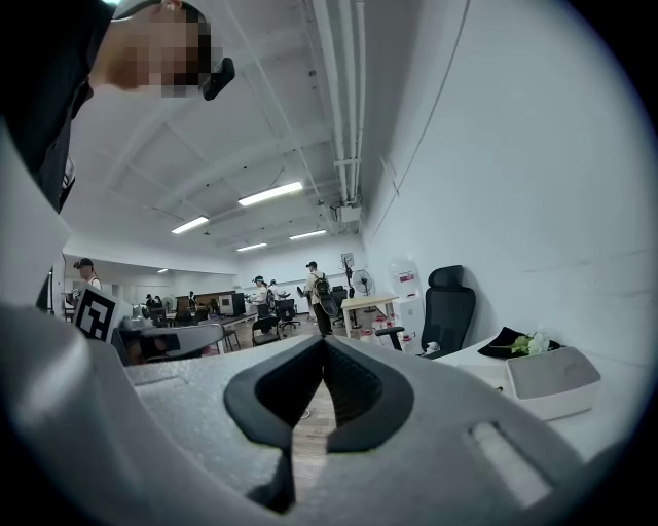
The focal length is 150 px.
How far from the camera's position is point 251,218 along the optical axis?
4.085 metres

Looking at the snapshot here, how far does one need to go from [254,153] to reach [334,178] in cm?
176.4

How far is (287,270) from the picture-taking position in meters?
4.762

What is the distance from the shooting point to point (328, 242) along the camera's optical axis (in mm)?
4856

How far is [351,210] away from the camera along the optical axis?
3.596 meters

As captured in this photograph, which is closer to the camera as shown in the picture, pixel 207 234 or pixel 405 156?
pixel 405 156

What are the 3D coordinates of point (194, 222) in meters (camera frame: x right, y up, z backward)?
(-2.728, 0.780, -2.656)

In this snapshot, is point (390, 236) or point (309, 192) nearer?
point (390, 236)

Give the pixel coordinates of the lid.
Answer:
(552,380)

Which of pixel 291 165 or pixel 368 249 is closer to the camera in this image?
pixel 291 165

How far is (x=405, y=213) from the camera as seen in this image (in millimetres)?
1626

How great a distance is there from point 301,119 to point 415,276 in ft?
8.895

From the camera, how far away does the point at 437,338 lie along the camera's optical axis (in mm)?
932

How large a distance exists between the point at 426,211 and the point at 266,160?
274.5cm

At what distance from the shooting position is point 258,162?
2.493 meters

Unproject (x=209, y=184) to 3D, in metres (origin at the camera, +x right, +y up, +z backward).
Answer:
(-2.418, 1.572, -2.620)

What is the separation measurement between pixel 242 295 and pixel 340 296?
2.600 metres

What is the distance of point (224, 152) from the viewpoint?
6.801 ft
